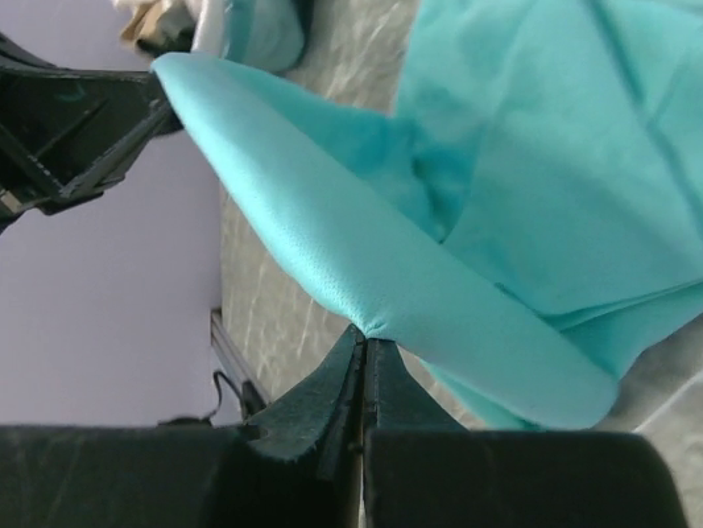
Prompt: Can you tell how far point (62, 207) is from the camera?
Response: 11.5 in

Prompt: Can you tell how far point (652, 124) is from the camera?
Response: 8.1 in

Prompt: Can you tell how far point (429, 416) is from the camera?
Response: 3.1 in

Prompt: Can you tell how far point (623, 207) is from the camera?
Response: 8.5 in

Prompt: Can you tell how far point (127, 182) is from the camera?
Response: 30.5 in

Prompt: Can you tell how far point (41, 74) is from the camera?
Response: 10.6 in

